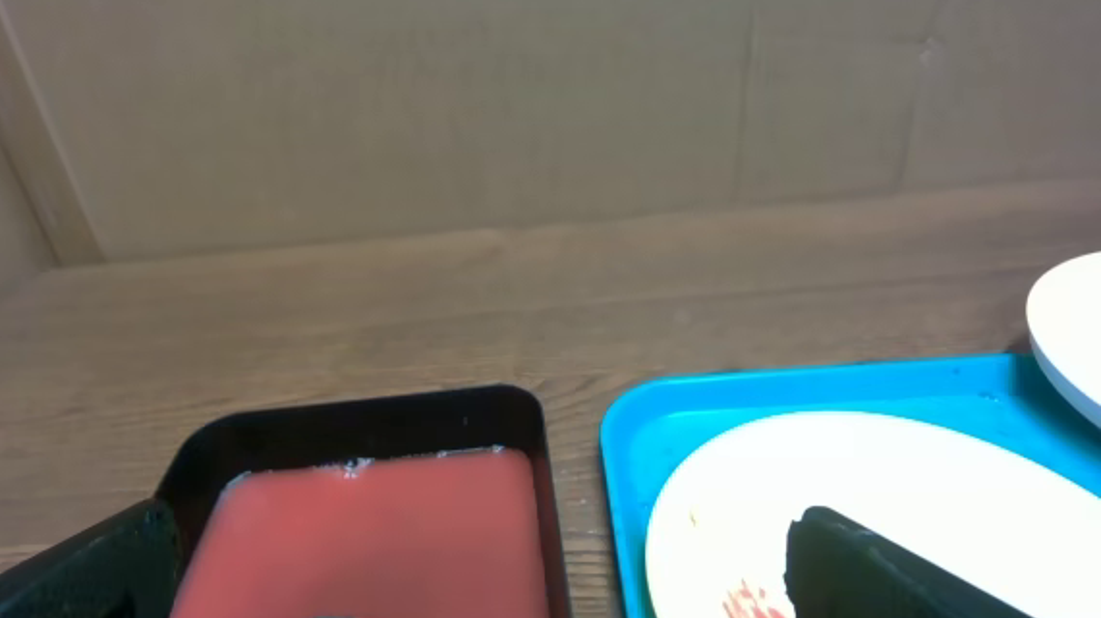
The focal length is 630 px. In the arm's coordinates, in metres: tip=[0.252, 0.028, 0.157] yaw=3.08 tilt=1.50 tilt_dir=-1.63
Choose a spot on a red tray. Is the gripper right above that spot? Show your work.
Red tray: at (358, 524)
Spot straight below the gripper: below the picture
Gap right in the picture ≈ -0.082 m
Gap up in the picture ≈ 0.152 m
Picture right, in the arm's axes = (cos(yaw), sin(yaw)) = (cos(3.08), sin(3.08)) = (-0.998, 0.062)
Picture up, in the arm's axes = (-sin(yaw), cos(yaw)) = (-0.062, -0.998)
Move = gap right × picture right + gap up × picture up = -0.082 × (-0.998, 0.062) + 0.152 × (-0.062, -0.998) = (0.072, -0.157) m
Goal = tip + move = (0.252, 0.028) + (0.072, -0.157) = (0.324, -0.129) m
Length of the move = √(0.072² + (-0.157)²) = 0.173 m
Lined up (within 0.02 m)? 0.173 ≥ 0.02, so no
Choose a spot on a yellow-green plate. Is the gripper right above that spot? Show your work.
Yellow-green plate: at (829, 476)
Spot straight below the gripper: below the picture
Gap right in the picture ≈ 0.148 m
Gap up in the picture ≈ 0.151 m
Picture right, in the arm's axes = (cos(yaw), sin(yaw)) = (cos(3.08), sin(3.08)) = (-0.998, 0.062)
Picture up, in the arm's axes = (-sin(yaw), cos(yaw)) = (-0.062, -0.998)
Move = gap right × picture right + gap up × picture up = 0.148 × (-0.998, 0.062) + 0.151 × (-0.062, -0.998) = (-0.157, -0.142) m
Goal = tip + move = (0.252, 0.028) + (-0.157, -0.142) = (0.095, -0.114) m
Length of the move = √((-0.157)² + (-0.142)²) = 0.212 m
Lined up (within 0.02 m)? 0.212 ≥ 0.02, so no
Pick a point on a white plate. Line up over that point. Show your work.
White plate: at (1072, 311)
Spot straight below the gripper: below the picture
Gap right in the picture ≈ 0.314 m
Gap up in the picture ≈ 0.233 m
Picture right, in the arm's axes = (cos(yaw), sin(yaw)) = (cos(3.08), sin(3.08)) = (-0.998, 0.062)
Picture up, in the arm's axes = (-sin(yaw), cos(yaw)) = (-0.062, -0.998)
Move = gap right × picture right + gap up × picture up = 0.314 × (-0.998, 0.062) + 0.233 × (-0.062, -0.998) = (-0.328, -0.213) m
Goal = tip + move = (0.252, 0.028) + (-0.328, -0.213) = (-0.076, -0.185) m
Length of the move = √((-0.328)² + (-0.213)²) = 0.391 m
Lined up to begin with (within 0.02 m)? 0.391 ≥ 0.02, so no
